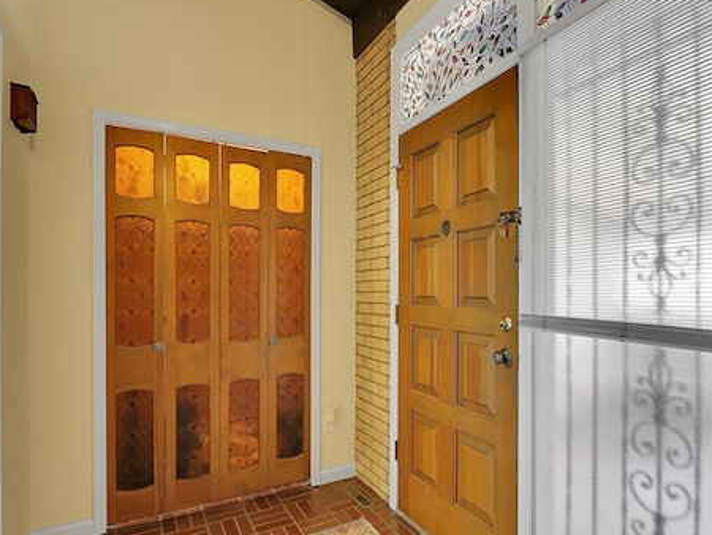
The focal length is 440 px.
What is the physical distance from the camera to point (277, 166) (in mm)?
2920

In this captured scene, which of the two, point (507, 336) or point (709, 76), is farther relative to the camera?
point (507, 336)

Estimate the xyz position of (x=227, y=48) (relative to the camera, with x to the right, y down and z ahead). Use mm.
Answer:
(-795, -1353, 2845)

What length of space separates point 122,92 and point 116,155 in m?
0.36

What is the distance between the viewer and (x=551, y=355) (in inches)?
63.3

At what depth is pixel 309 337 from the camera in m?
2.97

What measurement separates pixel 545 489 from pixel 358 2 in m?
3.11

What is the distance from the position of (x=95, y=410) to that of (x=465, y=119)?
244 centimetres

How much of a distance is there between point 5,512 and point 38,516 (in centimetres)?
50

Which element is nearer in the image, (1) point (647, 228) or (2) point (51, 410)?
(1) point (647, 228)

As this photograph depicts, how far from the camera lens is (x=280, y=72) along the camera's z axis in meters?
2.99

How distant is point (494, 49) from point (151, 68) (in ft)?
6.28

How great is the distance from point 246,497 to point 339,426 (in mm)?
742

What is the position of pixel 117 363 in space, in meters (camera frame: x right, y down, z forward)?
(-1.32, 0.54, 2.45)

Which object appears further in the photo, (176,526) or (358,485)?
(358,485)

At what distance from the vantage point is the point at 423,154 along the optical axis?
2391mm

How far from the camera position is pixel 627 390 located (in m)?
1.34

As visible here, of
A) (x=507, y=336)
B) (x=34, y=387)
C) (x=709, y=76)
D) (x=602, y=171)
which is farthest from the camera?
(x=34, y=387)

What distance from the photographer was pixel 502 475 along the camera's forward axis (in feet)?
5.83

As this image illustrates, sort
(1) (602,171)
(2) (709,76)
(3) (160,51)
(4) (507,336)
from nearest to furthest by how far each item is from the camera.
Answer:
(2) (709,76), (1) (602,171), (4) (507,336), (3) (160,51)

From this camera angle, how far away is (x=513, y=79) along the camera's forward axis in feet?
5.96

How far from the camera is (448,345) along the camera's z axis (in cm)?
213

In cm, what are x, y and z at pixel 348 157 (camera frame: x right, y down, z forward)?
(-4, -77, 317)
